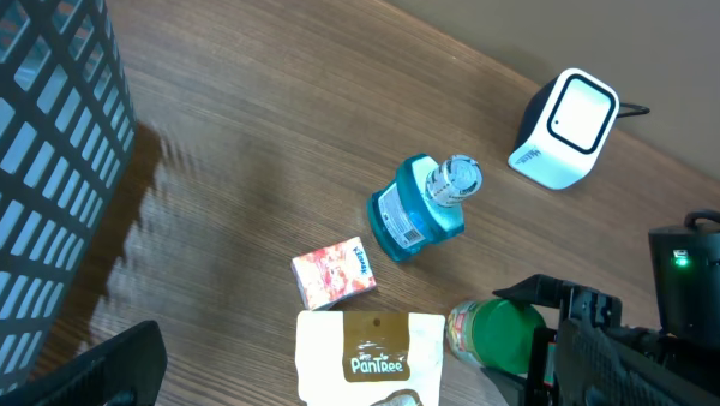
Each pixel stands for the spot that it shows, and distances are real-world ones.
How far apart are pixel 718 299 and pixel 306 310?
31.2cm

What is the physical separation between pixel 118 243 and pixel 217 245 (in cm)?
9.0

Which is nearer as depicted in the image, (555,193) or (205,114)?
(205,114)

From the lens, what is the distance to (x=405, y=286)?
0.426 metres

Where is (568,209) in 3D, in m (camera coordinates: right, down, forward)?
(0.277, 0.009, 0.515)

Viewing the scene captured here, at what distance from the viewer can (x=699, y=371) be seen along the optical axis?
21.3cm

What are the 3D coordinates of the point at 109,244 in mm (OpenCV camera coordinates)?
(-235, 39, 365)

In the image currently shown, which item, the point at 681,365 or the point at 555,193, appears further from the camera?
the point at 555,193

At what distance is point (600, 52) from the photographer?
0.503 metres

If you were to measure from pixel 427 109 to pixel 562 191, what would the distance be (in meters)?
0.213

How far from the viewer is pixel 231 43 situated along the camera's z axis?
0.460 m

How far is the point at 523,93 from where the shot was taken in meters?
0.556

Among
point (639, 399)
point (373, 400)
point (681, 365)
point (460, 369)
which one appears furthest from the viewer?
point (460, 369)

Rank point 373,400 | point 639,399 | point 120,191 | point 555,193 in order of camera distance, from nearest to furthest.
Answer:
point 639,399
point 373,400
point 120,191
point 555,193

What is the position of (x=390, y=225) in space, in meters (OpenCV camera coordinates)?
(0.030, 0.022, 0.381)

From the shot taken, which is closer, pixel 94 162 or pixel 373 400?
pixel 94 162

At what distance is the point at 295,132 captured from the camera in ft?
1.466

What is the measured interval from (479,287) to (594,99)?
27.0 cm

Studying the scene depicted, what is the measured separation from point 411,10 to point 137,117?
384 millimetres

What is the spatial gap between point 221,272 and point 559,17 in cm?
49.9

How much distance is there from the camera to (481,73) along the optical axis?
54.7 cm

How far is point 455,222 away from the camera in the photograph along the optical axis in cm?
31.5

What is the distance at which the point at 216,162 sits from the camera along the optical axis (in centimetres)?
41.3
